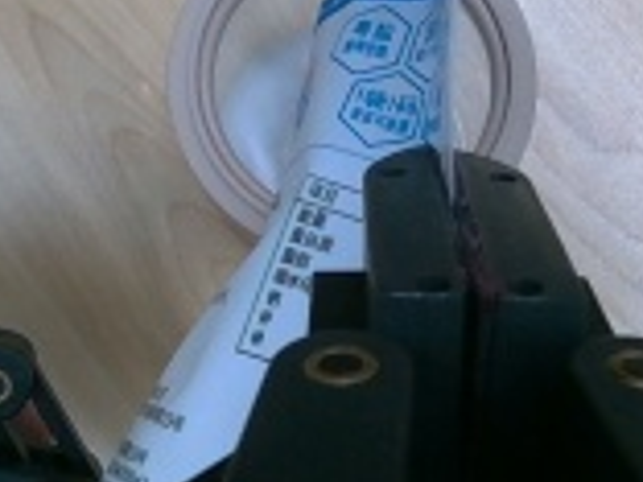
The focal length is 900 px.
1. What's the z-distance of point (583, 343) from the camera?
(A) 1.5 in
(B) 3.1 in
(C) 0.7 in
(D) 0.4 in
(B) 3.1 in
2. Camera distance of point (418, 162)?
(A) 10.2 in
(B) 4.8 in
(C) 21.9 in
(B) 4.8 in
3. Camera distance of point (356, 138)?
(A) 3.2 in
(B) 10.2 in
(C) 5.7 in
(C) 5.7 in
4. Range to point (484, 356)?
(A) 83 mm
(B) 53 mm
(A) 83 mm
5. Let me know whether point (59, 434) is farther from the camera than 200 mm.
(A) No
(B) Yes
(A) No
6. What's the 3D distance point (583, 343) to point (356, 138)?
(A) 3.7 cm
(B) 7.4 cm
(B) 7.4 cm
